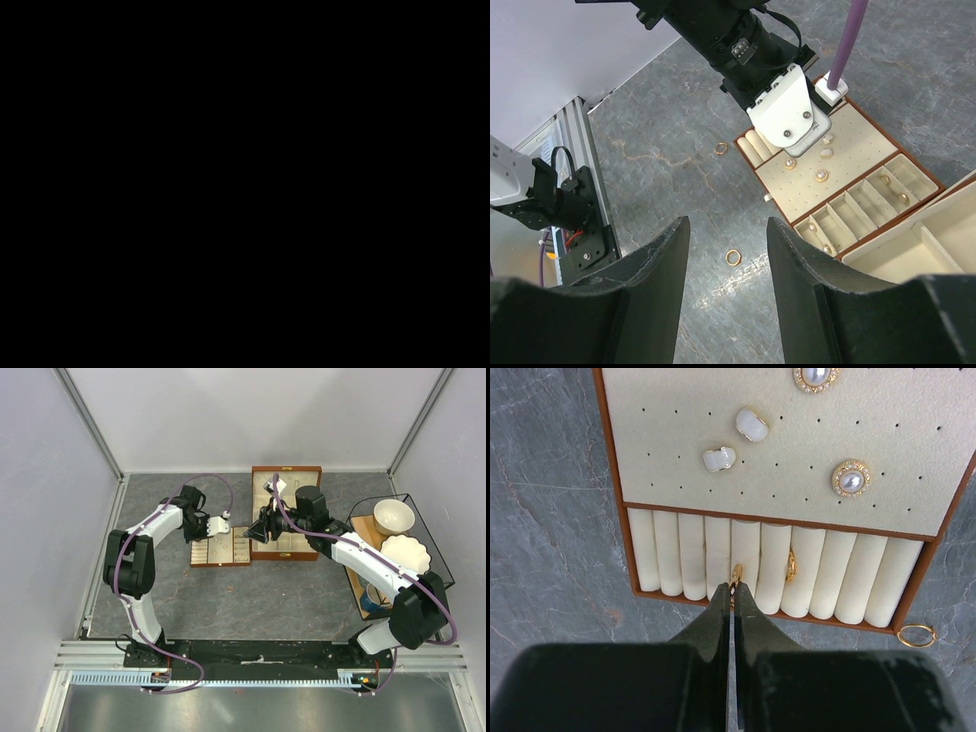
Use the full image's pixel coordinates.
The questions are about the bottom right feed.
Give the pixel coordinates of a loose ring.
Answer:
(916, 635)

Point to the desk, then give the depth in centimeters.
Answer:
[550,519], 19.4 centimeters

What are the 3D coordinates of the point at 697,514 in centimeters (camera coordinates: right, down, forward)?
(-2.0, -1.8, 14.8)

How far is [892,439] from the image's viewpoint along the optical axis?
11.3cm

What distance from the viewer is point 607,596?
22.3 centimetres

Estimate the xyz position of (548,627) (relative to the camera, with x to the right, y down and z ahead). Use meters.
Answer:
(-0.164, 0.067, 0.257)

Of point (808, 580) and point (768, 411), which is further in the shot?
point (808, 580)

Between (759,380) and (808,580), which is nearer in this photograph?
(759,380)

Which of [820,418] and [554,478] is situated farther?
[554,478]

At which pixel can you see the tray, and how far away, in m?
(679, 413), 0.123 m

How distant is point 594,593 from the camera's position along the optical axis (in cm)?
22.4

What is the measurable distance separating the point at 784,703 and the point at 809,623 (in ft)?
0.59

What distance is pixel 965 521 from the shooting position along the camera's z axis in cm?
14.8

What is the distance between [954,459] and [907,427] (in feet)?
0.07

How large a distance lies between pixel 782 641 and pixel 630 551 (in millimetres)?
118

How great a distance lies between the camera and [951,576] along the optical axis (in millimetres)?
165

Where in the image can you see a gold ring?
(735, 573)

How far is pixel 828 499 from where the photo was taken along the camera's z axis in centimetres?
13.0

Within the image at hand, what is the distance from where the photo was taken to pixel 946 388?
4.02 inches

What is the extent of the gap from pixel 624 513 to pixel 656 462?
0.04 metres

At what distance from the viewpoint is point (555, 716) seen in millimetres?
30
